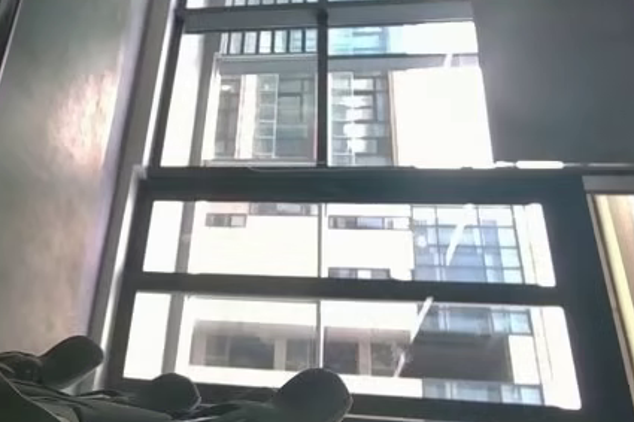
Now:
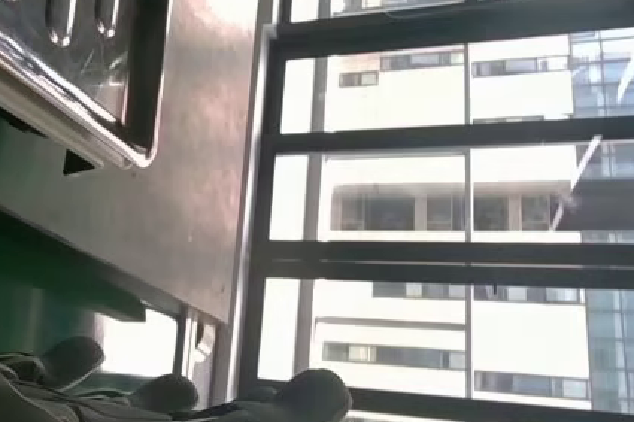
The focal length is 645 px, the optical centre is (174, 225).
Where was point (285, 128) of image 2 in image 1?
[148, 267]
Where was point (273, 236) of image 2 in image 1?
[128, 373]
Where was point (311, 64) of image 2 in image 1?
[179, 206]
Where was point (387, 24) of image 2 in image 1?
[250, 177]
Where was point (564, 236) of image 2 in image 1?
[407, 383]
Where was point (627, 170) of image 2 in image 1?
[458, 324]
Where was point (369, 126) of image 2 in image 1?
[230, 270]
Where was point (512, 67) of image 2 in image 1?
[363, 223]
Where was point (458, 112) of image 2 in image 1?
[312, 263]
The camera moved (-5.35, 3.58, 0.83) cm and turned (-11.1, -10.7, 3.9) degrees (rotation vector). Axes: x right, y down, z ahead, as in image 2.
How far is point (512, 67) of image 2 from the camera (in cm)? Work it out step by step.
Match in image 1: (363, 223)
Lens distortion: small
With the camera's turn undone = (363, 223) rotated by (11.1, 10.7, -3.9) degrees = (504, 72)
Shift in x = 504 − 512 = -8 px, too small to triangulate
Depth ≈ 280.0 cm
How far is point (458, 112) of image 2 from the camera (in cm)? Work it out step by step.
Match in image 1: (312, 263)
Lens distortion: small
With the camera's turn undone = (312, 263) rotated by (11.1, 10.7, -3.9) degrees = (445, 121)
Shift in x = 445 − 458 = -13 px
Pixels from centre = 445 − 174 = 271 px
Depth = (focal length × move right − pixels from centre × move ahead) ÷ shift = (645 × (-5.35) − 271 × 0.83) ÷ (-13) = (-3450.75 − 224.93) ÷ (-13) = -3675.68 ÷ (-13) = 282.7 cm
